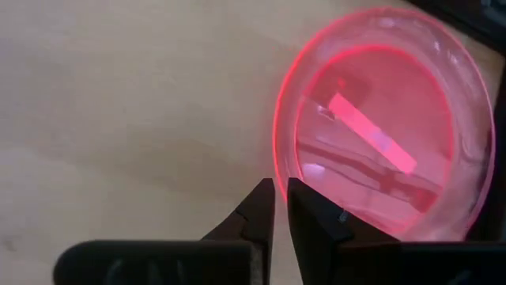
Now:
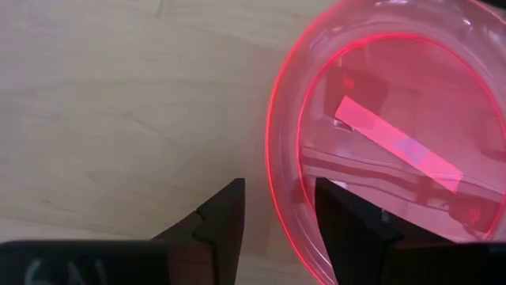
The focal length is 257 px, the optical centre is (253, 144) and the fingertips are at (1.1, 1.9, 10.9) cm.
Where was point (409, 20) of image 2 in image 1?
[393, 38]
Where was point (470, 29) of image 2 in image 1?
[438, 52]
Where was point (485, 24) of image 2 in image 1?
[449, 48]
